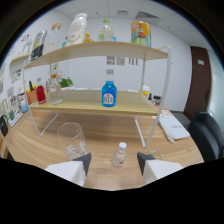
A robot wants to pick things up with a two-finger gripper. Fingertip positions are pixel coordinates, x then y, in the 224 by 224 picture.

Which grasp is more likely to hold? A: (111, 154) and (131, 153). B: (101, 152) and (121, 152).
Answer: A

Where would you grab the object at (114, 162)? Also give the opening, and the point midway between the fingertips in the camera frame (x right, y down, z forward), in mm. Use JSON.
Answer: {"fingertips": [[109, 147], [130, 158]], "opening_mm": 66, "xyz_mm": [20, 105, 210]}

